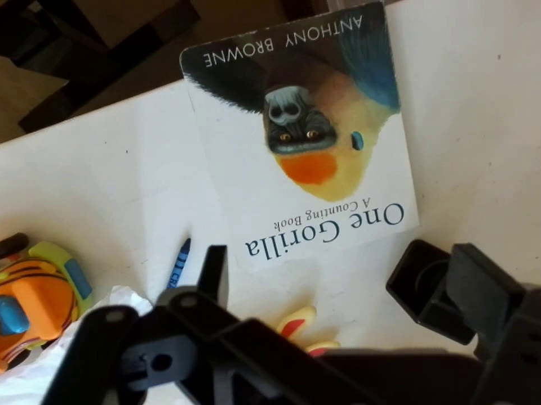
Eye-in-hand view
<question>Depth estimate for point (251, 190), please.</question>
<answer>I'd estimate 33.1 centimeters.</answer>
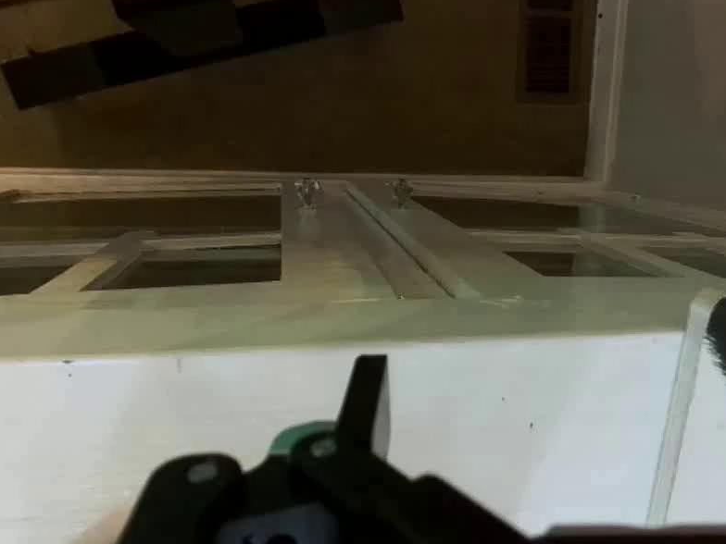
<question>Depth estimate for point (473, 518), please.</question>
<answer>I'd estimate 8.8 centimeters.</answer>
